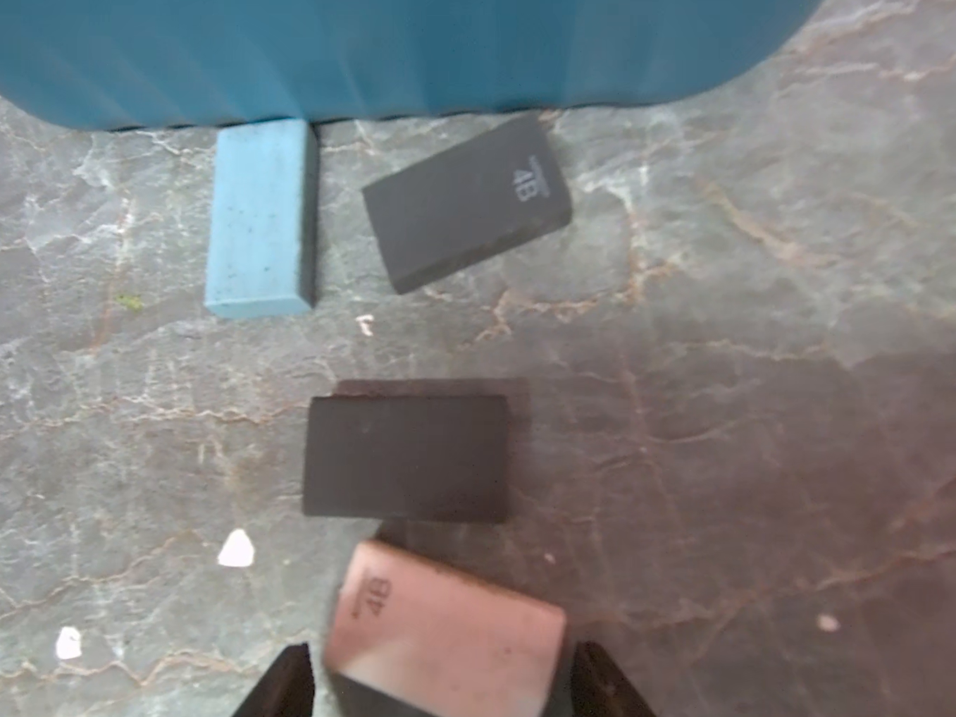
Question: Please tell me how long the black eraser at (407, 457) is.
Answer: About 4.4 cm.

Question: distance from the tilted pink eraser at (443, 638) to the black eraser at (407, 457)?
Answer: Straight line: 3.4 cm.

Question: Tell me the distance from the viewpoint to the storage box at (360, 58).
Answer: About 9.8 cm.

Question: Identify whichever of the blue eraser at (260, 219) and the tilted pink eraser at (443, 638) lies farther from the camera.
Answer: I'd go with the blue eraser.

